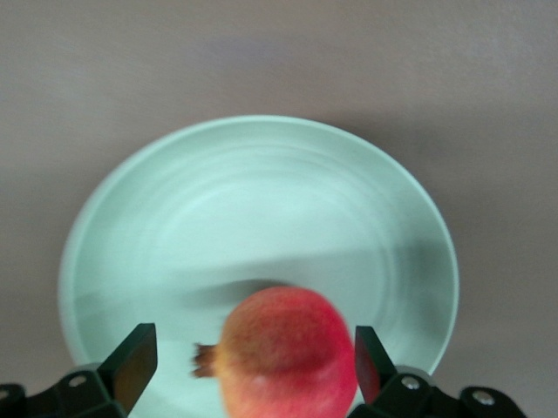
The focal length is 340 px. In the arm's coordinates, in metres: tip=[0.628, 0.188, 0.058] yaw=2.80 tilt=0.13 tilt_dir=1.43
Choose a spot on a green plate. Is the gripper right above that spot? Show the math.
Green plate: at (235, 206)
Going straight down, the gripper lands at: (259, 333)
Offset right in the image ≈ -0.013 m
Offset up in the image ≈ 0.052 m
Image right, in the arm's axes = (cos(yaw), sin(yaw)) = (cos(2.80), sin(2.80)) = (-0.942, 0.335)
Image up, in the arm's axes = (-sin(yaw), cos(yaw)) = (-0.335, -0.942)
Move = offset right × image right + offset up × image up = -0.013 × (-0.942, 0.335) + 0.052 × (-0.335, -0.942) = (-0.005, -0.053) m
Goal = tip + move = (0.628, 0.188) + (-0.005, -0.053) = (0.623, 0.135) m
Distance to move = √((-0.005)² + (-0.053)²) = 0.053 m
Lined up (within 0.02 m)? 0.053 ≥ 0.02, so no
